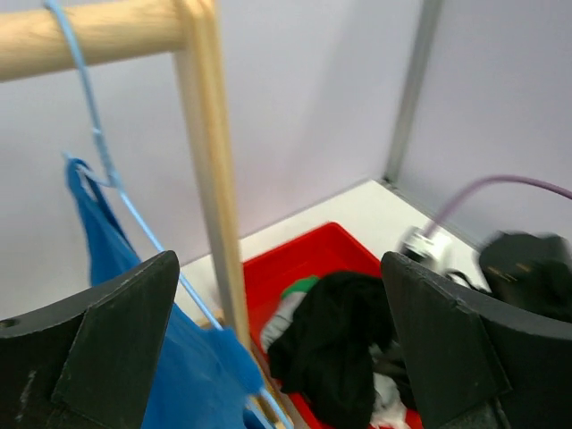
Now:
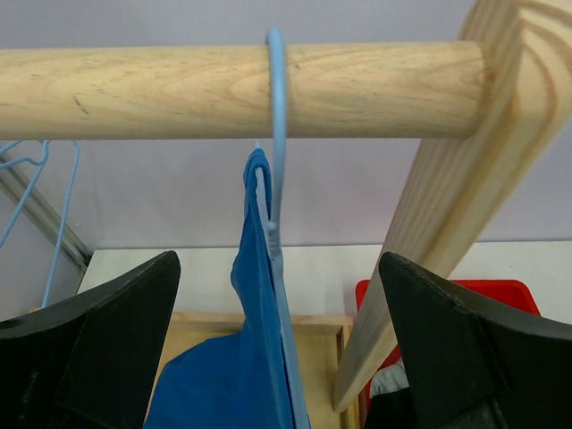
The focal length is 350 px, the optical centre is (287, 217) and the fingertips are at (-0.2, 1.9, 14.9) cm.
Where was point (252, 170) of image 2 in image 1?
[71, 170]
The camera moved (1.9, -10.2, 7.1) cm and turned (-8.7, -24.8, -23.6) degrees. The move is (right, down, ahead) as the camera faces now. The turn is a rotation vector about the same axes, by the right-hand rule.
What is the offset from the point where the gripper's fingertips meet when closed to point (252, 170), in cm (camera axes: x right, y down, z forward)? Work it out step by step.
Same point in image 1: (71, 170)
Lens distortion: small
Without the rotation = (71, 170) rotated by (8.7, 24.8, 23.6) degrees = (279, 78)
Disparity in y = 78 - 170 = -92 px
Pixels from centre = 78 - 217 = -139 px
Depth = (focal length * move down - pixels from centre * move ahead) / disparity = (350 * (-10.2) - (-139) * 7.1) / (-92) = (-3570 - (-986.9)) / (-92) = -2583.1 / (-92) = 28.1 cm
Right of the camera = (x - centre x) * depth / focal length = (252 - 287) * 28.1 / 350 = -2.8 cm
Down from the camera = (y - centre y) * depth / focal length = (170 - 217) * 28.1 / 350 = -3.8 cm
Offset = (right, down, depth) - fingertips = (-2.8, -3.8, 28.1) - (-0.2, 1.9, 14.9) = (-2.6, -5.7, 13.2) cm
Between the fingers? no
